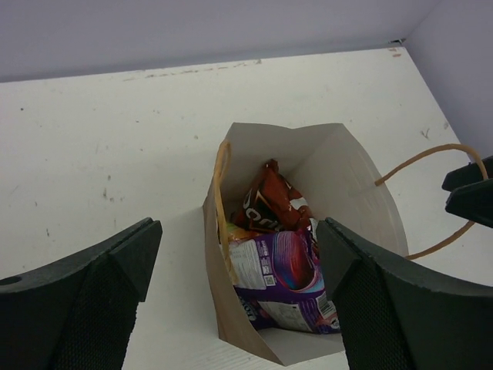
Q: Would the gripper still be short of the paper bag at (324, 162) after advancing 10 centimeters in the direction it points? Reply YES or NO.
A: YES.
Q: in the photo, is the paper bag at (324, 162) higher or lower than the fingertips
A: Higher.
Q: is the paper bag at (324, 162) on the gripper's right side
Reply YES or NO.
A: YES.
